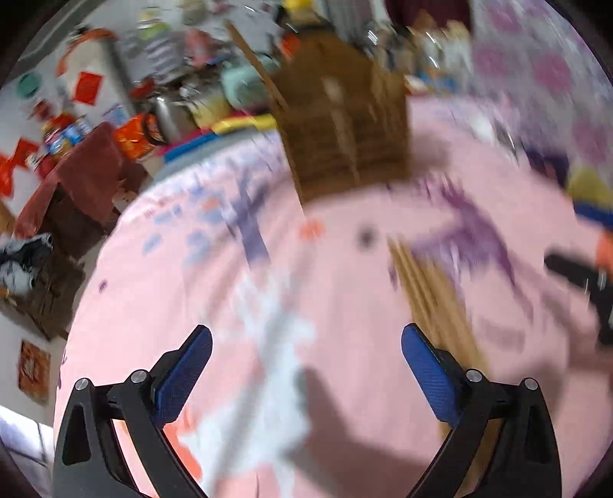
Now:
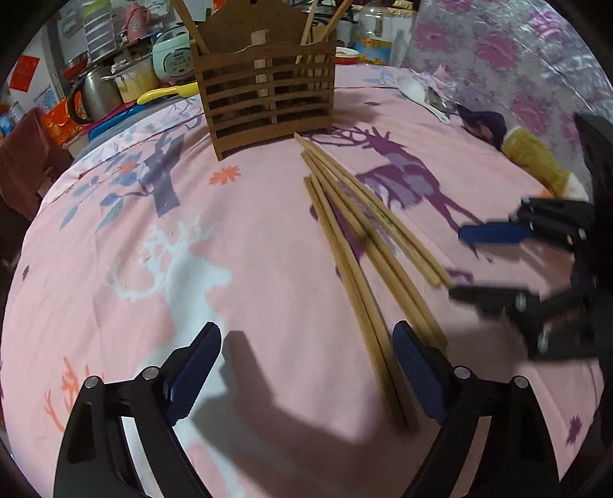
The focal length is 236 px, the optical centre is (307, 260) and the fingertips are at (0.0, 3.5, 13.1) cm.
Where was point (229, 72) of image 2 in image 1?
[309, 126]
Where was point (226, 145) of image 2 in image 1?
[309, 193]
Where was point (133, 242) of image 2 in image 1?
[225, 288]
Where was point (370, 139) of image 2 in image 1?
[443, 190]
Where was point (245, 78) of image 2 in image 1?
[323, 129]
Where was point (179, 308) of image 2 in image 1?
[269, 357]
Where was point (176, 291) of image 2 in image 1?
[267, 341]
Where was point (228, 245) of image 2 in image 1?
[314, 301]
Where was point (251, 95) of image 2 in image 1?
[330, 145]
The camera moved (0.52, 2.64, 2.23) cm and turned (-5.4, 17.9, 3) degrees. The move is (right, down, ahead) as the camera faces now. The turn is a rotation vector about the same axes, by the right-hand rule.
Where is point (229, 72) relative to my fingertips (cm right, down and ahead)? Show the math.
Same point in image 1: (309, 126)
Lens distortion: too large to triangulate
Depth ≈ 15.7 cm
Right of the camera ≈ -7.2 cm
Down from the camera ≈ -17.3 cm
From the fingertips = (right, down, depth) - fingertips = (-7.2, -17.3, 15.7) - (0.0, 3.5, 13.1) = (-7.2, -20.8, 2.6) cm
Between the fingers? no
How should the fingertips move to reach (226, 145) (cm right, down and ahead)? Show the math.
Same point in image 1: (309, 193)
Lens distortion: too large to triangulate
Depth ≈ 21.6 cm
Right of the camera ≈ -8.5 cm
Down from the camera ≈ -12.1 cm
From the fingertips = (right, down, depth) - fingertips = (-8.5, -12.1, 21.6) - (0.0, 3.5, 13.1) = (-8.5, -15.6, 8.5) cm
Between the fingers? no
